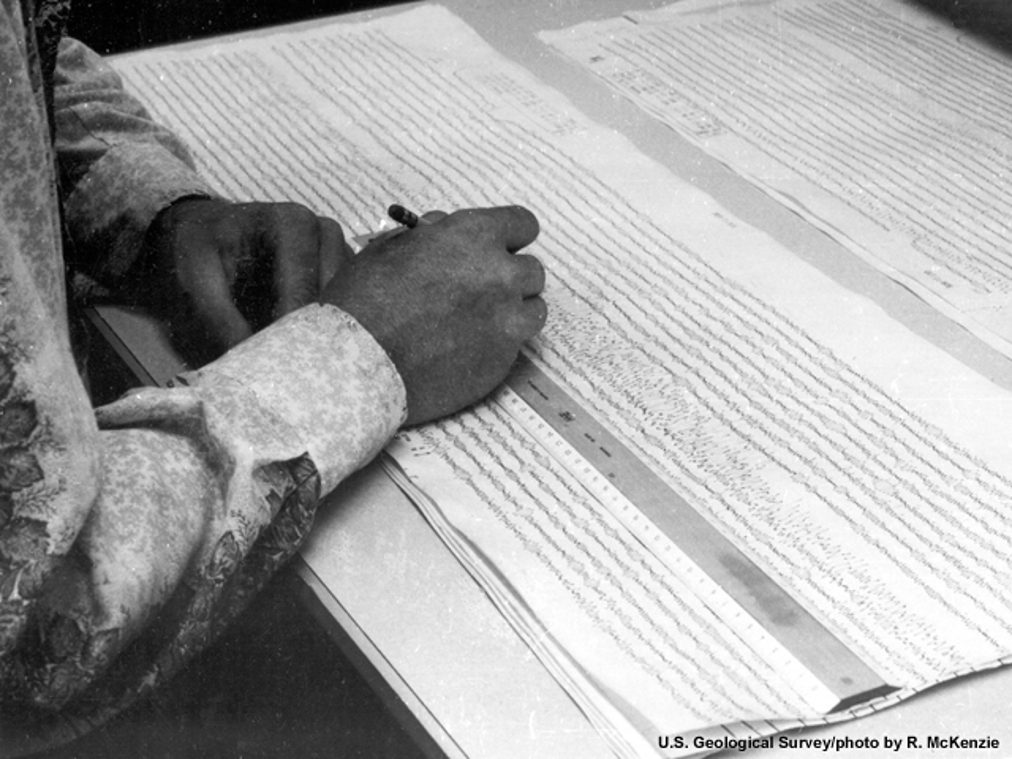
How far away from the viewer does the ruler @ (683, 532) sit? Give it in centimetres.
around 99.2 centimetres

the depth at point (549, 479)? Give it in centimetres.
around 102.8 centimetres

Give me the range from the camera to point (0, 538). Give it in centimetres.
around 87.4 centimetres

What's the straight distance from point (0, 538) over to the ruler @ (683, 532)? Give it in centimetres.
around 33.8 centimetres

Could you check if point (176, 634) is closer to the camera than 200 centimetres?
yes

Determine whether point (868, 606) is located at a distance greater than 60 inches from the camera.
no

